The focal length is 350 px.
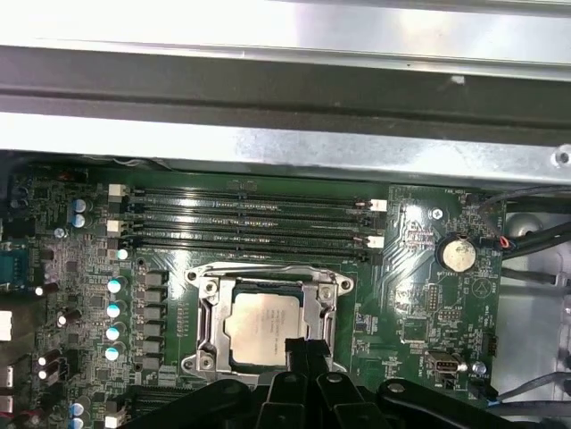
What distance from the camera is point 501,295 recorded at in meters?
0.24

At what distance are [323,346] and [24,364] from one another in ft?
0.62

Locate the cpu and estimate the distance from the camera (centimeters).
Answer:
[265,329], 21.3 centimeters

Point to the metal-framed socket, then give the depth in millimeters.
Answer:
[207, 326], 216 millimeters

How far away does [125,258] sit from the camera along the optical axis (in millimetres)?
219

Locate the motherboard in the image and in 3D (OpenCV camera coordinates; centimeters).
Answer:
(419, 259), at (8.4, 2.5, 22.0)

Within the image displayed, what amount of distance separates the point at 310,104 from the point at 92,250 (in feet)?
0.67

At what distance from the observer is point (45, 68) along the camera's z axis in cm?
6.5

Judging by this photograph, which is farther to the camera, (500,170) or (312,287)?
(312,287)

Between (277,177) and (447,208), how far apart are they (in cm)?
10.8

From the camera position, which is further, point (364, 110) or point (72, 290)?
point (72, 290)

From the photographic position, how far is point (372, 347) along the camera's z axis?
0.730 ft

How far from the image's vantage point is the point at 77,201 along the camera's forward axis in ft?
0.69

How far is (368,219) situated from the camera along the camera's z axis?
209 millimetres

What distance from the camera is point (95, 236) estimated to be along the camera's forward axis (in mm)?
219

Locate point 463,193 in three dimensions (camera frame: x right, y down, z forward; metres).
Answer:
(0.111, -0.016, 0.218)

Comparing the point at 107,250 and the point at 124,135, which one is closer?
the point at 124,135

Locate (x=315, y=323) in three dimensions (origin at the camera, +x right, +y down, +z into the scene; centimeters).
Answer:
(1.8, 6.3, 21.4)

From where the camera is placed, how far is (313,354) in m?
0.14

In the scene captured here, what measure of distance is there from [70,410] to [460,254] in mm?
264
